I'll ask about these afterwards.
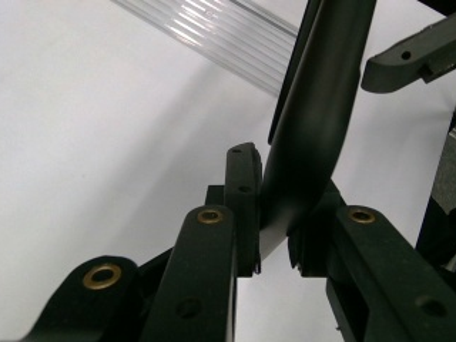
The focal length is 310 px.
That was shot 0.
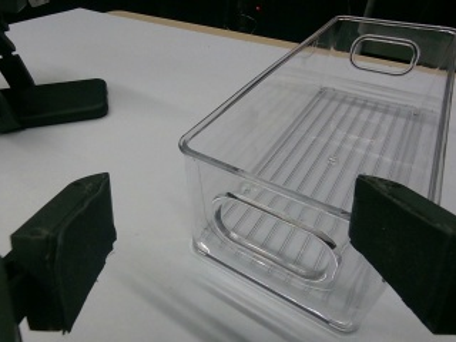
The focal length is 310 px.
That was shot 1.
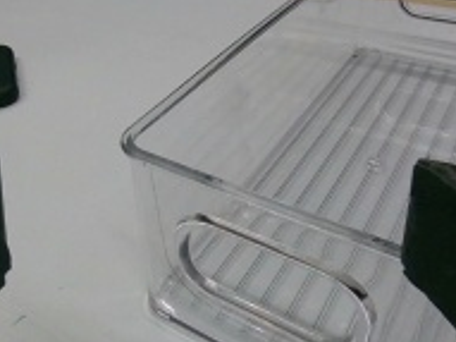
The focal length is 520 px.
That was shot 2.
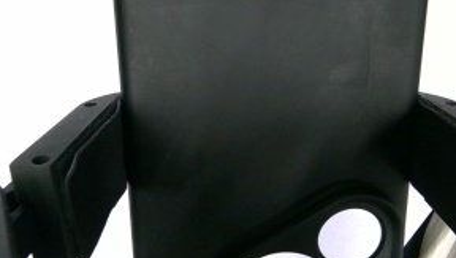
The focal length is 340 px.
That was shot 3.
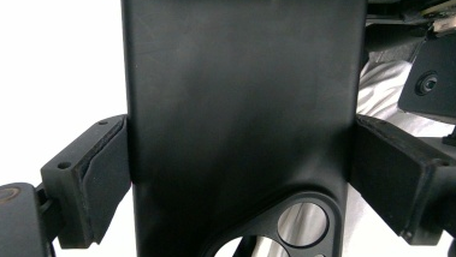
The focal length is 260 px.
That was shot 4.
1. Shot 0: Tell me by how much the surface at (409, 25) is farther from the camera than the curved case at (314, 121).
295 mm.
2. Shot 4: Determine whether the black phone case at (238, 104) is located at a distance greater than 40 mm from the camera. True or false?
True.
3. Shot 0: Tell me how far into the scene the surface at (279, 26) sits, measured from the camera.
324 mm.
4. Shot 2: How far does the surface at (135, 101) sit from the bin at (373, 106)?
137 mm.
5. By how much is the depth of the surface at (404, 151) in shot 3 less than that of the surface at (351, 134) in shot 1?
192 mm.
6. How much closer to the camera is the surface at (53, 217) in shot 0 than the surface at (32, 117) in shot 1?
42 mm.
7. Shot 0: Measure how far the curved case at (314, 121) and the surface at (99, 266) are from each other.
53 mm.
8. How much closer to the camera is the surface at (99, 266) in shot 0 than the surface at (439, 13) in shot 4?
30 mm.
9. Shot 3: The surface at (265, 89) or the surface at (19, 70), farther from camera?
The surface at (19, 70).
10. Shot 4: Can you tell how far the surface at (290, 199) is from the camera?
83 mm.
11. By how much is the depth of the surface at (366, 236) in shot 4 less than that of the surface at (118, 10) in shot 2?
146 mm.
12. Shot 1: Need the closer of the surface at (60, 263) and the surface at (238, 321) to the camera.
The surface at (60, 263).
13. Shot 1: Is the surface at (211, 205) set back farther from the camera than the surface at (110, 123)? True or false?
False.
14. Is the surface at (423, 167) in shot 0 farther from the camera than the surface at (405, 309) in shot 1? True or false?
True.
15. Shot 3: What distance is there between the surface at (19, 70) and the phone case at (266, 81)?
160 mm.
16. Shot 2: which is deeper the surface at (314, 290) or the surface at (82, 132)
The surface at (82, 132).
